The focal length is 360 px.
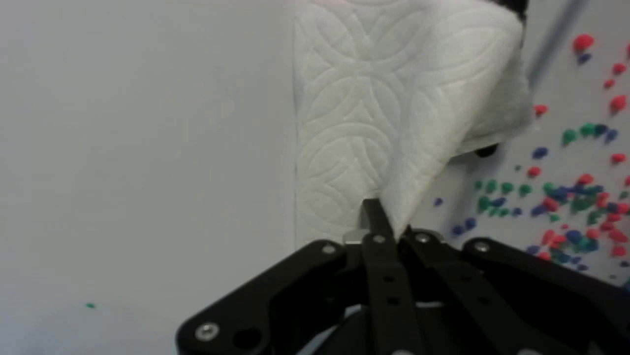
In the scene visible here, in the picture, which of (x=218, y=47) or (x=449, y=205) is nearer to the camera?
(x=218, y=47)

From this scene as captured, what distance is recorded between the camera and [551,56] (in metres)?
0.156

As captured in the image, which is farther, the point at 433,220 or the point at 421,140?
the point at 433,220

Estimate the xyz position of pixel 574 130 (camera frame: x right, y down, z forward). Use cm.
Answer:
(12.2, -2.3, 17.1)

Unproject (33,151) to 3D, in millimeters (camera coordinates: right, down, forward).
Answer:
(-125, -13, 160)

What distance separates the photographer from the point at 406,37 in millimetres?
141

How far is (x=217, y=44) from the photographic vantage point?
0.480ft

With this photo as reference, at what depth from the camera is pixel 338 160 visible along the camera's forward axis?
16.3cm

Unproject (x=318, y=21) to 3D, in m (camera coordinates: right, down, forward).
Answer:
(0.001, -0.063, 0.143)

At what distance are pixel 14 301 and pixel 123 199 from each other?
91mm

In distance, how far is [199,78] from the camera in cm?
15.1

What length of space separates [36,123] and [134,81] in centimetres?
4.7

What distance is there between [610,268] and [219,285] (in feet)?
0.730

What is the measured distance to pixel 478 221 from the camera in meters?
0.189

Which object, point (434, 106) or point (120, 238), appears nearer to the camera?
point (434, 106)

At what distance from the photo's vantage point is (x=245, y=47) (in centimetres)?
14.7

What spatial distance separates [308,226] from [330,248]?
0.187ft

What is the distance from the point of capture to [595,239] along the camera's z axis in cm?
19.9

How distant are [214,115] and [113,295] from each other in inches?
4.61

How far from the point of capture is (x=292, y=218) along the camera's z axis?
182 mm

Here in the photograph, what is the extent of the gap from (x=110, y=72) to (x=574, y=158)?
215 mm
